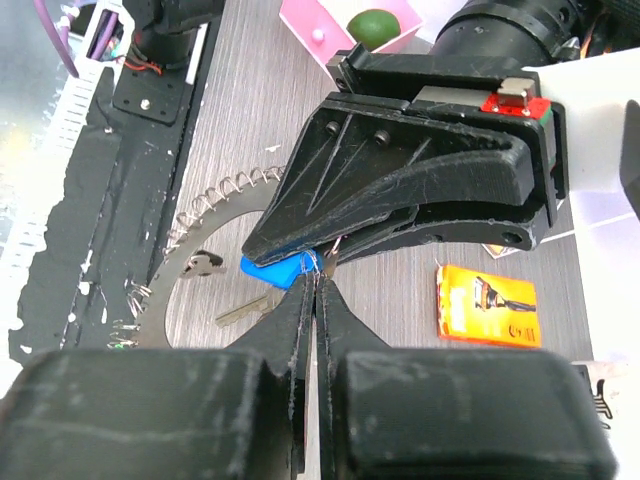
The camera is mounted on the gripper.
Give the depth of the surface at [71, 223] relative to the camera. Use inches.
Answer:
about 15.5 inches
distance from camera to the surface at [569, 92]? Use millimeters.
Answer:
about 117 millimeters
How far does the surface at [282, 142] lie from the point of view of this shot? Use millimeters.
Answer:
about 528 millimeters
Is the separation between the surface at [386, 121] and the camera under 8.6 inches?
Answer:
yes
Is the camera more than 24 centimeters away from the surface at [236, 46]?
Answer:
yes
